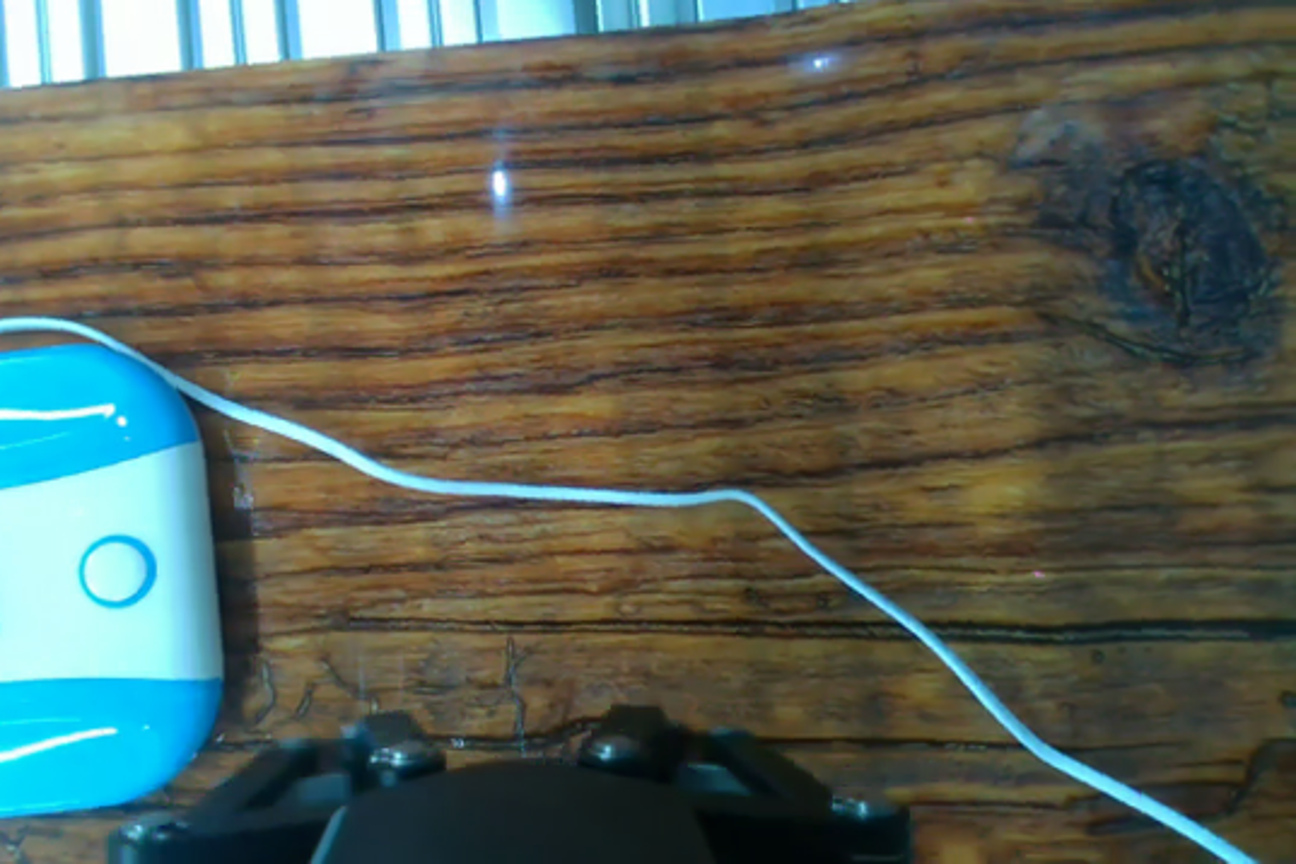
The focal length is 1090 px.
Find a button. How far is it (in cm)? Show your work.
Location: (119, 558)
Opposite edges: (80, 571), (153, 571)
Span in pixels = 153 − 80 = 73 px
Real span ≈ 2.5 cm
Distance from the camera = focal length × real span / span in pixels = 1090 × 2.5 / 73 = 37.3 cm
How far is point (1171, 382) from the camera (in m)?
0.406
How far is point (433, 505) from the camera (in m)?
0.420
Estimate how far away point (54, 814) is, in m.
0.420
